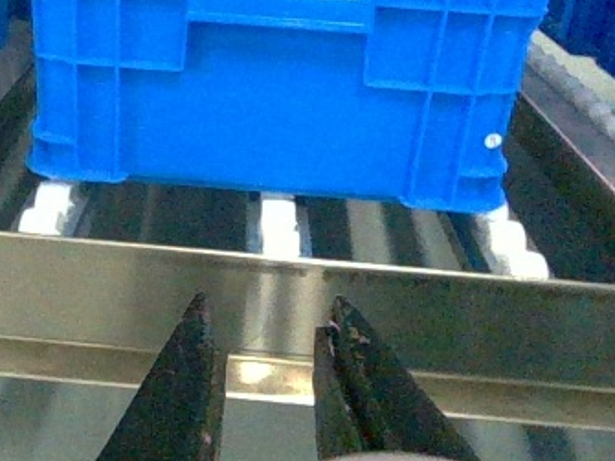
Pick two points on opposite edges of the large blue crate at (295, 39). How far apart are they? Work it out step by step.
True span: about 28.4 cm
Endpoints: (33, 19), (524, 58)
Span in the image = sqrt((524 - 33)^2 + (58 - 19)^2) = 493 px
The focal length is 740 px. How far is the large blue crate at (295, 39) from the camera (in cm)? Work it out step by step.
Depth = focal length * true span / span in the image = 740 * 28.4 / 493 = 42.6 cm
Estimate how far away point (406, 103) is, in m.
0.438
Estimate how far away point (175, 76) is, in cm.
43.7
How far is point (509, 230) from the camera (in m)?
0.455
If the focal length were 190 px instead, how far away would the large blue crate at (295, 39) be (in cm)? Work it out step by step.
Depth = focal length * true span / span in the image = 190 * 28.4 / 493 = 10.9 cm
